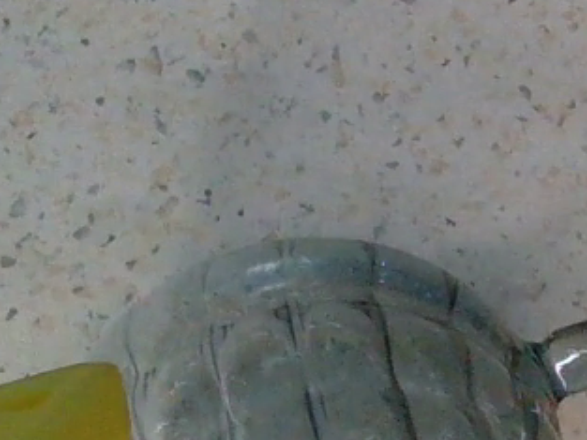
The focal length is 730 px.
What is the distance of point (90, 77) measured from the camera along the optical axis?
6.26 inches

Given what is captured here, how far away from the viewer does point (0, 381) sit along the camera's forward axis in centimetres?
16.7

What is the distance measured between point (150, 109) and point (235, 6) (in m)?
0.029

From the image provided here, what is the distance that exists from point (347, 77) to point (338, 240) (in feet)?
0.122

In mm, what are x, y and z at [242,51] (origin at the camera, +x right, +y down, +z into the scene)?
(-11, -38, 161)

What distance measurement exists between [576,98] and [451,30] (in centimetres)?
3.6

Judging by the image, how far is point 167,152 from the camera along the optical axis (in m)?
0.163

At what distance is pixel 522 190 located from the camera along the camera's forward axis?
0.173 m

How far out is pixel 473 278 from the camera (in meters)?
0.175

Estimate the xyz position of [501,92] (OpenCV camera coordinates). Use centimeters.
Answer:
(5.0, -3.0, 16.9)

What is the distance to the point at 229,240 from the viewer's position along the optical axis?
0.549 ft

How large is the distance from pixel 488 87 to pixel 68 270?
0.340 feet

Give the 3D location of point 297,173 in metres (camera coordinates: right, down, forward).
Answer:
(0.001, -0.011, 0.167)

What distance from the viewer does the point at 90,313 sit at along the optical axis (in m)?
0.167

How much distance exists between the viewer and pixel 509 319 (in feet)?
0.581

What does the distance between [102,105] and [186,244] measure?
0.035 metres

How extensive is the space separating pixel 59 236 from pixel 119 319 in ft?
0.073

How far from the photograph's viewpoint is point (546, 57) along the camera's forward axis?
0.169 metres
